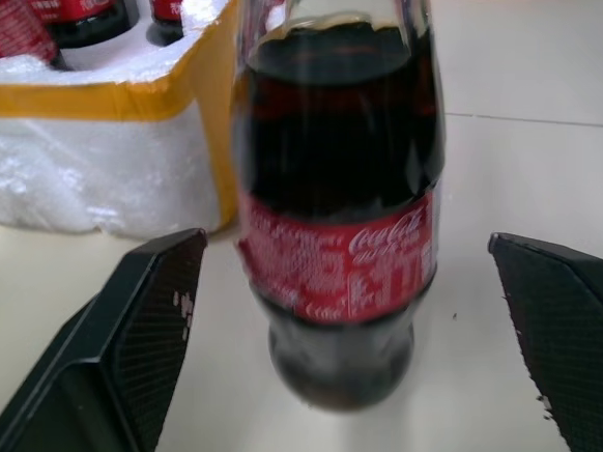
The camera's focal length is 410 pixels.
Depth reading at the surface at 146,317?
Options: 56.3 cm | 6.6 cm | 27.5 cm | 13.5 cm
6.6 cm

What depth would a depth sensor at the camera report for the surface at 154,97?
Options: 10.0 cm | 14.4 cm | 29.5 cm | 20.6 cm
14.4 cm

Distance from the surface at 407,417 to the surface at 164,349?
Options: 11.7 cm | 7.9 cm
11.7 cm

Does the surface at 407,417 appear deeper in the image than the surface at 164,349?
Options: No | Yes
Yes

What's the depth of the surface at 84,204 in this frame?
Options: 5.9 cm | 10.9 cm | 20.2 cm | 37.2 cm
20.2 cm

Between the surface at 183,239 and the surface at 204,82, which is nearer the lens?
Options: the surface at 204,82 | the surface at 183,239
the surface at 183,239

